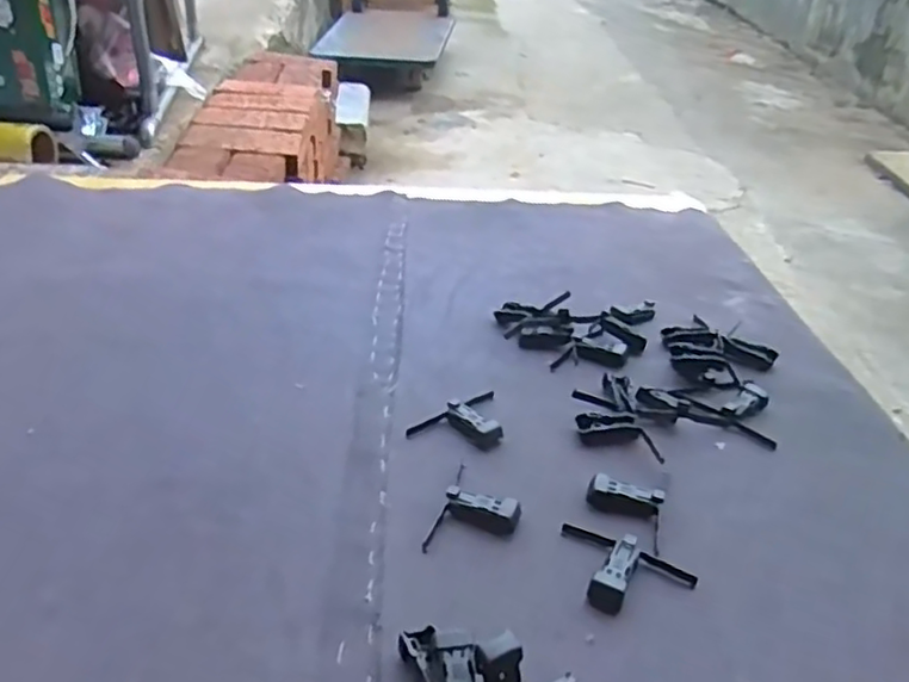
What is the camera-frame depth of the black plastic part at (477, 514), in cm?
49.0
